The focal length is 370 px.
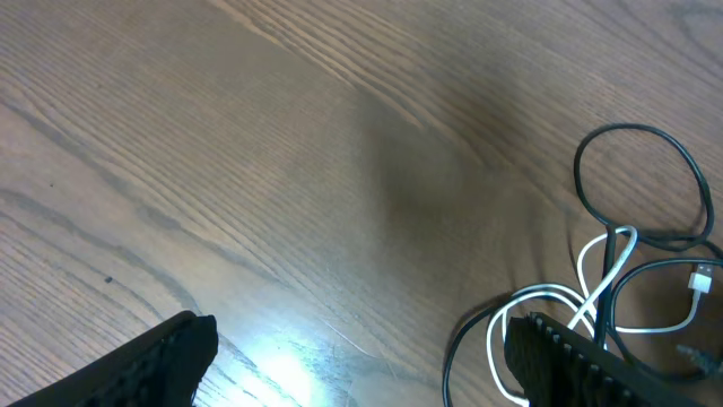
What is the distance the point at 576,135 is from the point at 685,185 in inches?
4.14

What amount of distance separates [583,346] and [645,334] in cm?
30.6

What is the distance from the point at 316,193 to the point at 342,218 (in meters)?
0.03

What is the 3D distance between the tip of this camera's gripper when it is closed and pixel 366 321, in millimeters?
216

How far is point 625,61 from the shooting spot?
35.4 centimetres

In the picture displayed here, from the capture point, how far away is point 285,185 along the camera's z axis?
325 mm

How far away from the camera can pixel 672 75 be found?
0.35 metres

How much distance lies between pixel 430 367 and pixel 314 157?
203 millimetres

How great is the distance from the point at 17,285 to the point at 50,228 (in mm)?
52

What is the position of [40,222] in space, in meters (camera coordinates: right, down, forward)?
(-0.283, 0.016, 0.317)

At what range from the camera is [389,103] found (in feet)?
1.12

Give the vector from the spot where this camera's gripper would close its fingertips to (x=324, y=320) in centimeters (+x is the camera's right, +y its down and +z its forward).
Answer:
(-3.1, 6.2, 20.7)

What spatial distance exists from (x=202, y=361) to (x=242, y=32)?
0.34 metres

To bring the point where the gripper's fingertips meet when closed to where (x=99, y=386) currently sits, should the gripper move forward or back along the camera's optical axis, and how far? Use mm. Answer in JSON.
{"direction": "back", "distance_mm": 35}

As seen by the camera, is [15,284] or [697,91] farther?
[697,91]

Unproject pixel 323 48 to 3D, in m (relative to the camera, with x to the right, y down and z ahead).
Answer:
(-0.039, -0.151, 0.354)

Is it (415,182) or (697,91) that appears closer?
(415,182)

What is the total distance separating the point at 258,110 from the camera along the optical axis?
0.34 meters

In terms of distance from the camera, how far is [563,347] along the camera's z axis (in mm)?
76

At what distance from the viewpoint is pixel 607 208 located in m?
0.32

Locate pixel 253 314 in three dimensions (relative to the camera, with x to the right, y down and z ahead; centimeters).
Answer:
(-9.1, 9.1, 30.3)

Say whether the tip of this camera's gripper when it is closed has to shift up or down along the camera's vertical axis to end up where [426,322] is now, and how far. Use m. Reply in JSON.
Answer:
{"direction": "down", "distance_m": 0.064}

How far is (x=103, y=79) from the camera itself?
34.5 centimetres

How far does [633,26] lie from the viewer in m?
0.36

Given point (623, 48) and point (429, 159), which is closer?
point (429, 159)

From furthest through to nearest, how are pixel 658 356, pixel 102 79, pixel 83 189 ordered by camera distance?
pixel 102 79
pixel 83 189
pixel 658 356

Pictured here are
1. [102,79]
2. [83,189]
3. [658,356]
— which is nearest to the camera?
[658,356]
